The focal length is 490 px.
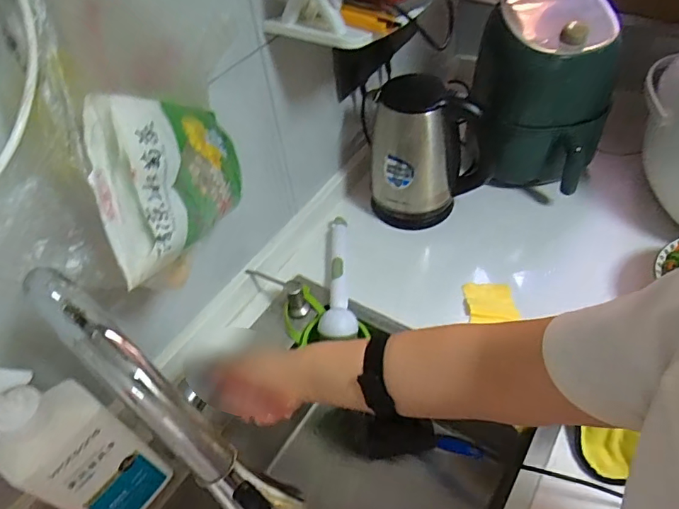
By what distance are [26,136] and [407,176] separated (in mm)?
539

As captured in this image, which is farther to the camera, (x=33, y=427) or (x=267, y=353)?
(x=267, y=353)

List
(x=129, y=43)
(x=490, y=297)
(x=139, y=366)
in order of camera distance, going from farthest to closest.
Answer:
(x=490, y=297)
(x=129, y=43)
(x=139, y=366)

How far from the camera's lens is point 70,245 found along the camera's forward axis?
0.423 metres

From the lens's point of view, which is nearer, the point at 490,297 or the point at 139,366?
the point at 139,366

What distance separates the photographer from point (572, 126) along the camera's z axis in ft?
2.718

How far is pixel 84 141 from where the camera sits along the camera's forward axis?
383mm

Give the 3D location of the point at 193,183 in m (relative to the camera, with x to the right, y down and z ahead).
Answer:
(-0.140, -0.068, 0.477)

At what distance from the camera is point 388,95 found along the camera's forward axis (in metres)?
0.820

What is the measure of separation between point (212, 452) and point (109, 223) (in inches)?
7.85

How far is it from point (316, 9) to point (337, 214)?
38.2cm

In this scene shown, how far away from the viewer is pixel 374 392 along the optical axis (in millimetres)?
454

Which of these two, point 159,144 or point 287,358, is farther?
point 287,358

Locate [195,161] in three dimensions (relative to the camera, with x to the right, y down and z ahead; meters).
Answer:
(-0.138, -0.089, 0.478)

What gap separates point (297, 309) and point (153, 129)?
15.96 inches

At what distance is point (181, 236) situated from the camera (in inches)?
18.20

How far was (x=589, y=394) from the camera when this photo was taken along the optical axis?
321 mm

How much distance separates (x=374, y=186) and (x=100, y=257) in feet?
1.592

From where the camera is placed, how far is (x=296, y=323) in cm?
76.9

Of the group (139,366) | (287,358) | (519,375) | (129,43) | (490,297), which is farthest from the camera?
(490,297)

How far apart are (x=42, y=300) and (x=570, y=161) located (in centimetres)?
83.2

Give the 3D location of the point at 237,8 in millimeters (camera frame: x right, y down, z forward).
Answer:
(-122, -295, 600)

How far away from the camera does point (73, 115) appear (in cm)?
38.4
